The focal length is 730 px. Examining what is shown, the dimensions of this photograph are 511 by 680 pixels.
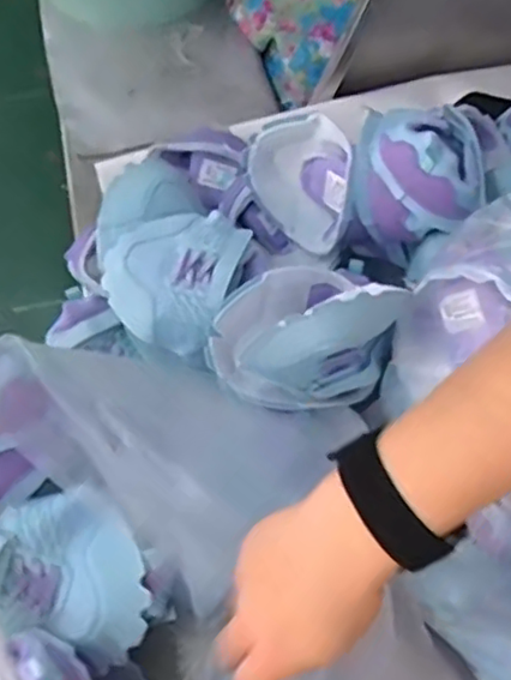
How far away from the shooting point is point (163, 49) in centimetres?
92.9

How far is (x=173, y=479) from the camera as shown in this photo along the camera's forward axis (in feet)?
1.456

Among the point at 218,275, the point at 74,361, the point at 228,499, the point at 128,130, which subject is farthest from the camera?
the point at 128,130

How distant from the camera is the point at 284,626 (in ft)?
1.123

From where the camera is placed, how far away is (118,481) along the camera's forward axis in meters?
0.465

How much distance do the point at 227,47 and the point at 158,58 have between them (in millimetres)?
84

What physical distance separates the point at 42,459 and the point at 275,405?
0.171 metres

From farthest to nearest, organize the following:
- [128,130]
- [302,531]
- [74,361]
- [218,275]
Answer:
[128,130]
[218,275]
[74,361]
[302,531]

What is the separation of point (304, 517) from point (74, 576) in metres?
0.217

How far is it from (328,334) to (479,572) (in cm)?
17.7

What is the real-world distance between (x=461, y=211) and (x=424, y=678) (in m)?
0.365

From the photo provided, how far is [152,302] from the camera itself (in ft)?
1.999

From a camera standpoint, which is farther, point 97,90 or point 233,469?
point 97,90

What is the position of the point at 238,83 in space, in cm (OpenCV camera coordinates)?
(-1.9, -30.5, 89.7)

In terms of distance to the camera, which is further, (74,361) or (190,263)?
(190,263)

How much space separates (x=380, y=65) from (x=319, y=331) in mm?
587

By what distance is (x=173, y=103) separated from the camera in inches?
34.59

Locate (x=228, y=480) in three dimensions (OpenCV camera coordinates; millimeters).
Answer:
(-16, 88, 457)

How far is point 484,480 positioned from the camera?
28.8 centimetres

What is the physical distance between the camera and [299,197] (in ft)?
2.281

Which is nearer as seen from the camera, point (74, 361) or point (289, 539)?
point (289, 539)

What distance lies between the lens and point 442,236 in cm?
61.6

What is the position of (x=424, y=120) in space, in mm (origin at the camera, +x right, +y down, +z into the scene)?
(131, -170, 567)
